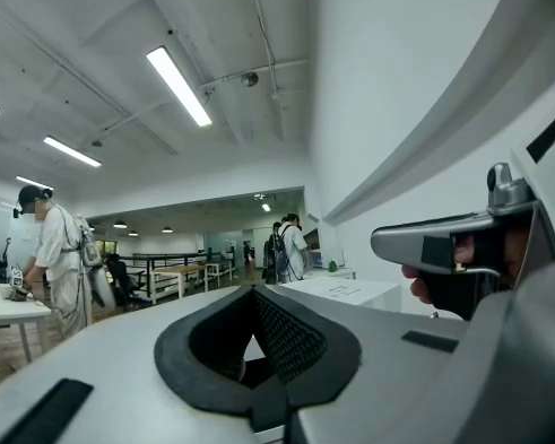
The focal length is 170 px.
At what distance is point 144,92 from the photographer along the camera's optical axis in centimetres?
159.0

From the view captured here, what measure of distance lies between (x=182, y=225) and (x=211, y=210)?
0.951 m

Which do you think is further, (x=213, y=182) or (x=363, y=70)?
(x=213, y=182)

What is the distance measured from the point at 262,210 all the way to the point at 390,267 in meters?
3.920

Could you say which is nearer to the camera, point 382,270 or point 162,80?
point 382,270

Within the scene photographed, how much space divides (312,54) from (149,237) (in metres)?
5.555

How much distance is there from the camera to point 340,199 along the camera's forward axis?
165.6cm

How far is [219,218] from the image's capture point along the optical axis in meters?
4.476

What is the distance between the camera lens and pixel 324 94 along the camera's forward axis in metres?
1.381

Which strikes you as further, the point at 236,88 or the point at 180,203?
the point at 180,203

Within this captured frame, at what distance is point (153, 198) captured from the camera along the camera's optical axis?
3.166 meters

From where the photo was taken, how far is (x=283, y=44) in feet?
4.146

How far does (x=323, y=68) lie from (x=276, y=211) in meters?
3.819

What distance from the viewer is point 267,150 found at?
3.086m

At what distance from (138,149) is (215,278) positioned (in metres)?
3.870

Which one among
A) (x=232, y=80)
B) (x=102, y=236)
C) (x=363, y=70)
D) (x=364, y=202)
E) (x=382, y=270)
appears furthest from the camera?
(x=102, y=236)

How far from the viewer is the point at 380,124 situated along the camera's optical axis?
743 mm

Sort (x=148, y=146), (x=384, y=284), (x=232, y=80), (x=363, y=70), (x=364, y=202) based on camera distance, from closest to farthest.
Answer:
1. (x=384, y=284)
2. (x=363, y=70)
3. (x=364, y=202)
4. (x=232, y=80)
5. (x=148, y=146)

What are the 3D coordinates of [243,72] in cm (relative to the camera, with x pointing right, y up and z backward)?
(-32.6, 163.9, -143.3)

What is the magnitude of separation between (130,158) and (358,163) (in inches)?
193.50

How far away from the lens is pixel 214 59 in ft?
4.574

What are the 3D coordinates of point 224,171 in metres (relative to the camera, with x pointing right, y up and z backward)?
(-1.030, 0.992, -3.113)

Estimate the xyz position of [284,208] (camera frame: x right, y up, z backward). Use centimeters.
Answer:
(19.6, 38.0, -482.2)
